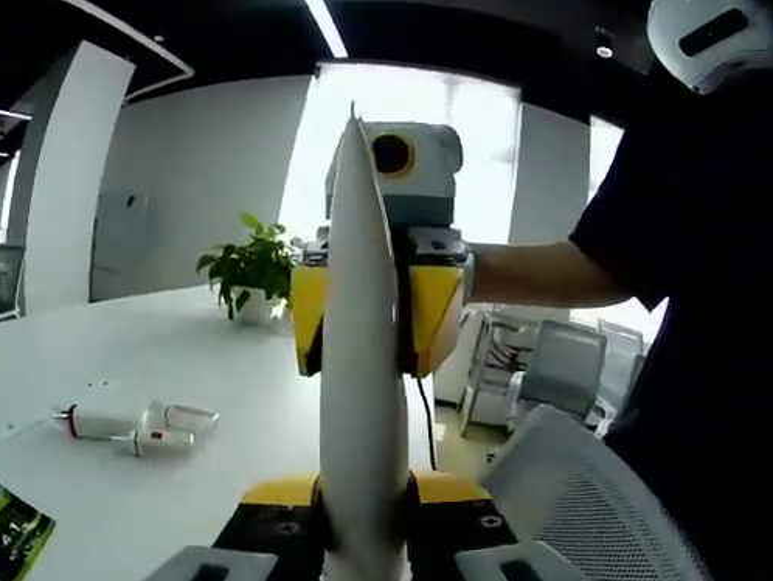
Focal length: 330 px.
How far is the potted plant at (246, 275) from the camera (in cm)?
105.4
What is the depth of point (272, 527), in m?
0.073
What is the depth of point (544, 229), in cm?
214.7
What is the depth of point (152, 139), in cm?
254.6
